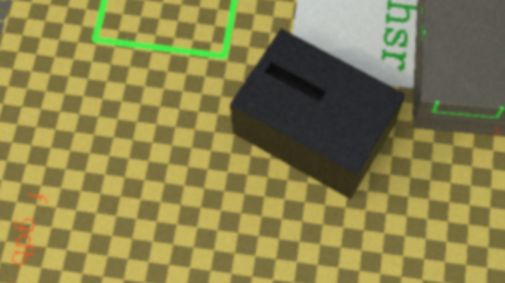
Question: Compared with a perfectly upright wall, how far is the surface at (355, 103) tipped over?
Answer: ~90 deg.

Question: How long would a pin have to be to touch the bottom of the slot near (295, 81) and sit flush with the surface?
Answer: ~0.011 meters.

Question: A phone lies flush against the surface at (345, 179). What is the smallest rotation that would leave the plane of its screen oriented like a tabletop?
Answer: ~90 deg.

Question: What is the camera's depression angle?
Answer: ~69 deg.

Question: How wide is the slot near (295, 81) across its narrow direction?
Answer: ~0.007 meters.

